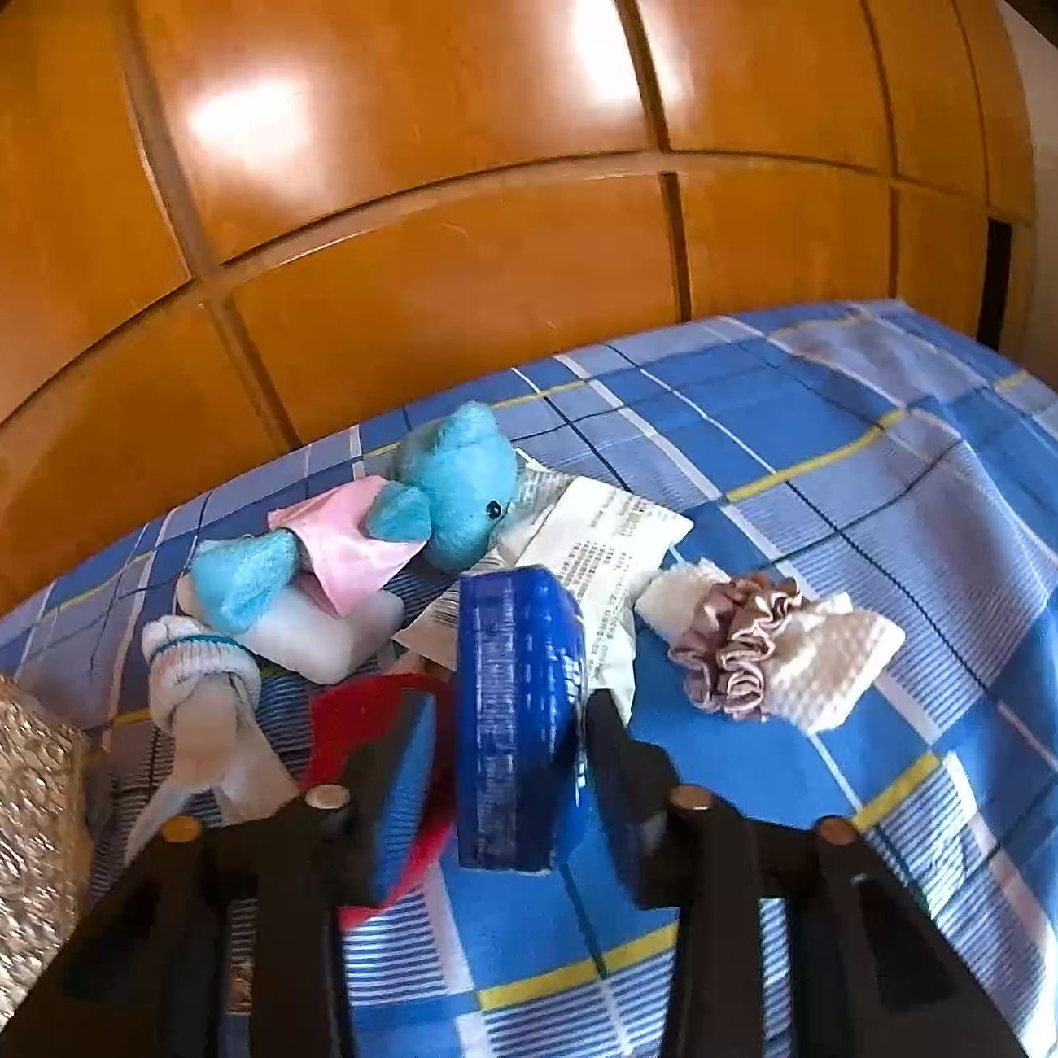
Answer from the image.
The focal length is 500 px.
- the blue Tempo tissue pack width (real): 29 millimeters
- the blue Tempo tissue pack distance from lens: 109 millimeters
